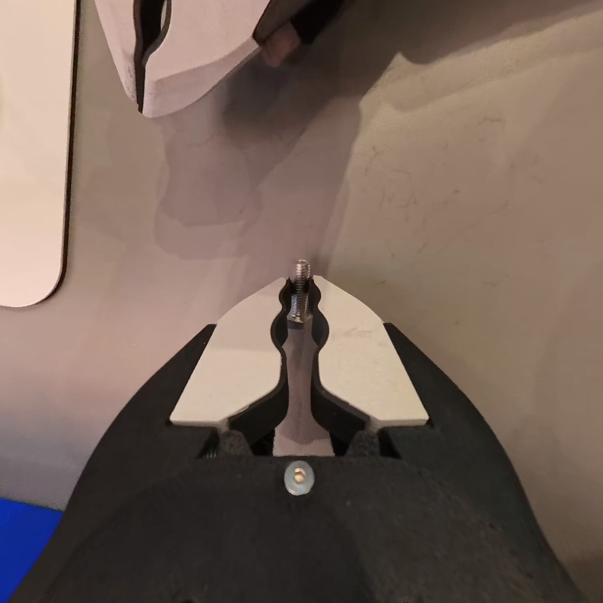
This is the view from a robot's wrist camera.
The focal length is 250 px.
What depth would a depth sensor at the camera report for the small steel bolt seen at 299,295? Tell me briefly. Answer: I'd say 13 centimetres.
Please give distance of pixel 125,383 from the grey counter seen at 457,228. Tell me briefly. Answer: Around 23 centimetres.
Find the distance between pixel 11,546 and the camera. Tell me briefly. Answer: I'd estimate 14 centimetres.
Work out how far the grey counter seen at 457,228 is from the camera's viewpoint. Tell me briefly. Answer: 15 centimetres, roughly.
